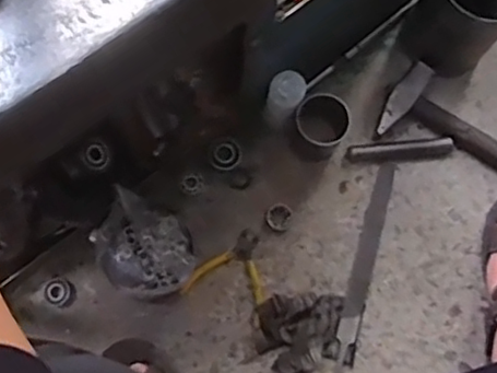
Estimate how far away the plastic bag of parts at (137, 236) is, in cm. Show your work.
Edge pixels: (91, 231), (187, 281)
Actual size ≈ 13.5 cm
Apparent size = √((187 - 91)² + (281 - 231)²) = 108 px
Focal length ≈ 670 px
Distance = focal length · actual size / apparent size = 670 · 13.5 / 108 = 83.8 cm
